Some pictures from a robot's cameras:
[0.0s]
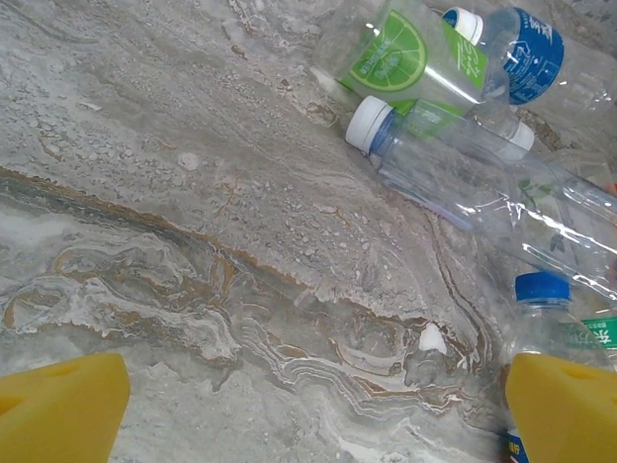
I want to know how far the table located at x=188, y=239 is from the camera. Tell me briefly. Depth: 19.6 centimetres.
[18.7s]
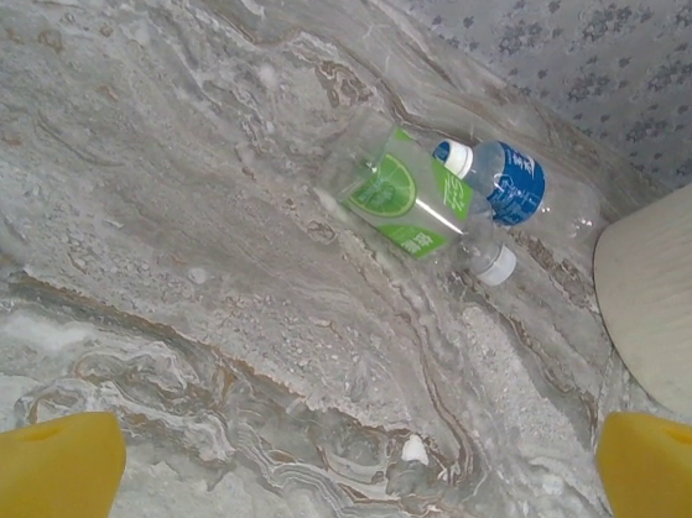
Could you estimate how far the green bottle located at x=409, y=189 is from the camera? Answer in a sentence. The depth is 31.9 centimetres.
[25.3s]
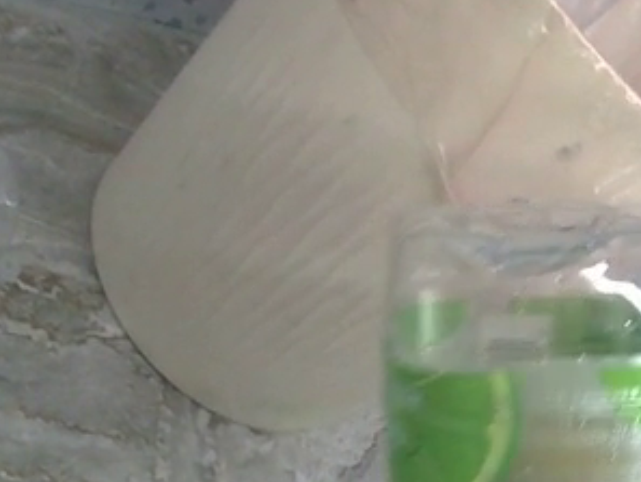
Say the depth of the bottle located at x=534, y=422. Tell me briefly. 15.7 centimetres or so.
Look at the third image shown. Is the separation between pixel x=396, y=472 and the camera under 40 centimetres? yes
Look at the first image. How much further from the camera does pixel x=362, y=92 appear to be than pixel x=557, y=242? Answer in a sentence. Depth difference is 3.8 centimetres.
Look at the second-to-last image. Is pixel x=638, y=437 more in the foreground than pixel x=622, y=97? yes
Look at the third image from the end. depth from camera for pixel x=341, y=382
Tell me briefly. Approximately 20.9 centimetres.
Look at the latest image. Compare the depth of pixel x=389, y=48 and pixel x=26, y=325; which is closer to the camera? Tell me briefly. pixel x=389, y=48
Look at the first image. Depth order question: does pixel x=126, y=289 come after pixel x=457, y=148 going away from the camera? no
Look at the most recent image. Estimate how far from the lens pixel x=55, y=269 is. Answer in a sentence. It's 47.2 centimetres away.
